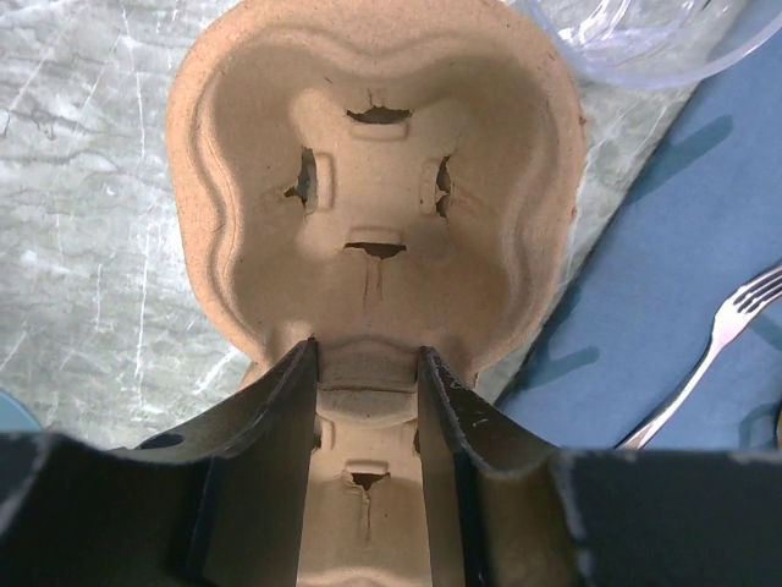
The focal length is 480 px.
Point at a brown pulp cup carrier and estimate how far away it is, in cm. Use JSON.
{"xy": [375, 155], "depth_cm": 16.0}
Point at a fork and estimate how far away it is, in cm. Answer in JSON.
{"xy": [759, 292], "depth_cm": 24.4}
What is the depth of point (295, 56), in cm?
12.2
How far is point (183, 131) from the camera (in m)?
0.119
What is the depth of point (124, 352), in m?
0.259
